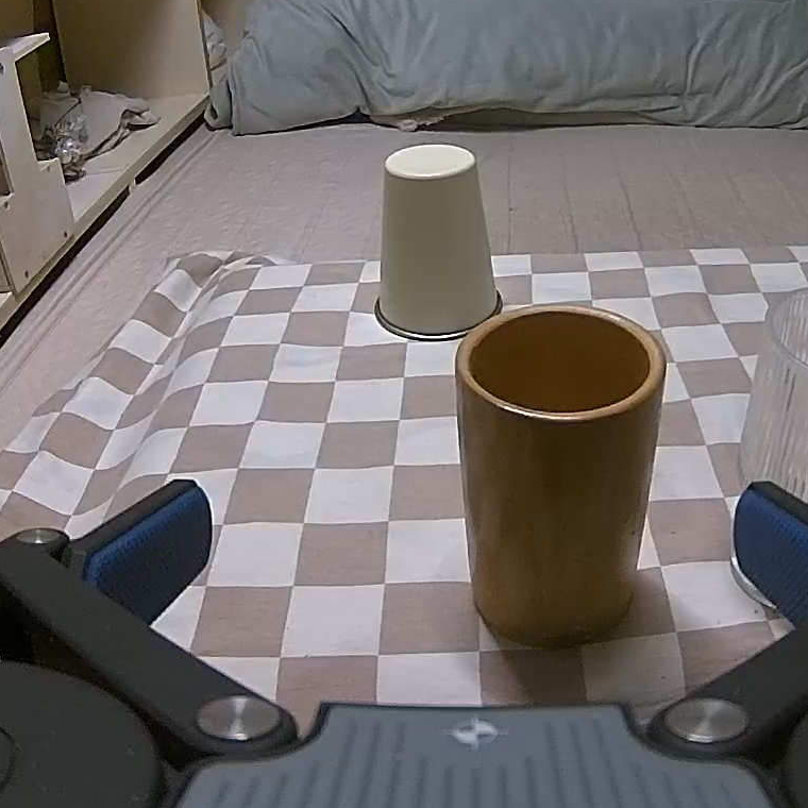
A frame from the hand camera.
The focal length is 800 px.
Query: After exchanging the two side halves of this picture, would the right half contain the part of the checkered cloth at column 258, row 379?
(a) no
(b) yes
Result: b
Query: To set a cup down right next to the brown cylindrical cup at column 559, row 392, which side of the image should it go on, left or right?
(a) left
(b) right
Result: b
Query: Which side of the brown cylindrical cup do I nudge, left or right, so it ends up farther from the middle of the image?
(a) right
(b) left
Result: b
